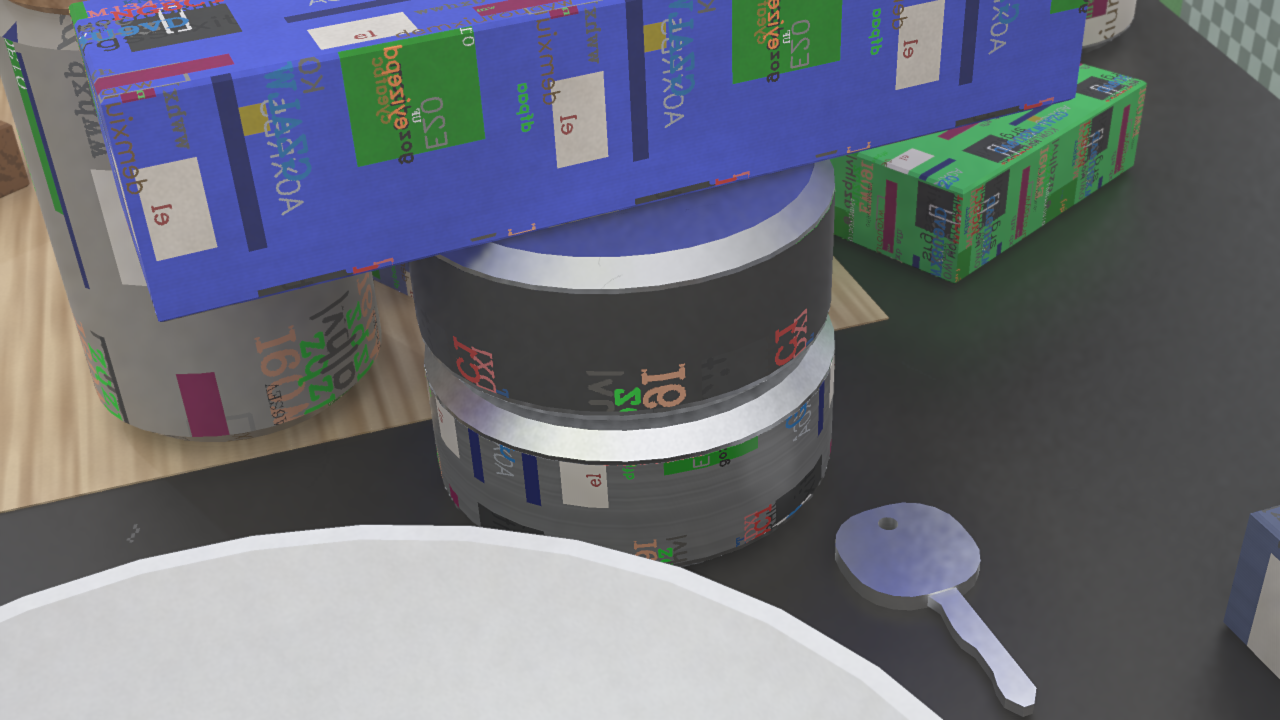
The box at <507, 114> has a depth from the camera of 24.7 cm.
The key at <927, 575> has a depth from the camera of 28.1 cm.
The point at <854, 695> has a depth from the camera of 17.3 cm.
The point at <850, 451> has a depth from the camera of 32.0 cm.
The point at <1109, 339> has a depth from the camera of 35.2 cm.
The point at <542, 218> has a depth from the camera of 26.0 cm.
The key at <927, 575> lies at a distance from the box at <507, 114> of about 11.8 cm.
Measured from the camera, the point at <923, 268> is 38.0 cm away.
